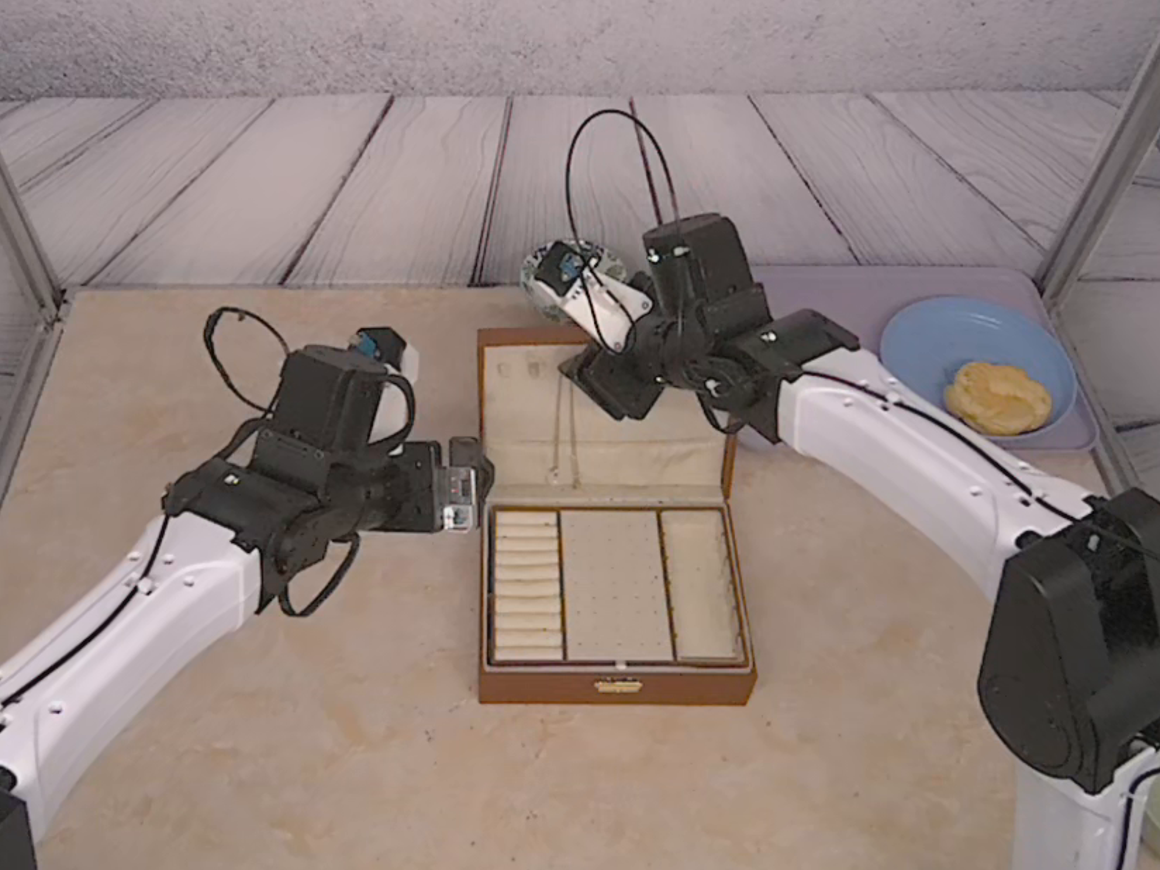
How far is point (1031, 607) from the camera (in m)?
0.50
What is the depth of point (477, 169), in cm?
114.4
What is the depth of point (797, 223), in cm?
120.0
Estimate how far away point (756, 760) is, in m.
0.88
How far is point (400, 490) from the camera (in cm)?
74.5
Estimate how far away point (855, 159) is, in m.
1.14
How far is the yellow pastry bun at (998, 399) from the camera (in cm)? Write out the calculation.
Opposite edges: (947, 382), (1049, 416)
Actual span ~ 10.3 cm
Apparent span = sqrt((1049 - 947)**2 + (416 - 382)**2) = 108 px
Focal length ~ 1060 px
Depth = focal length * actual span / apparent span = 1060 * 10.3 / 108 = 101.1 cm
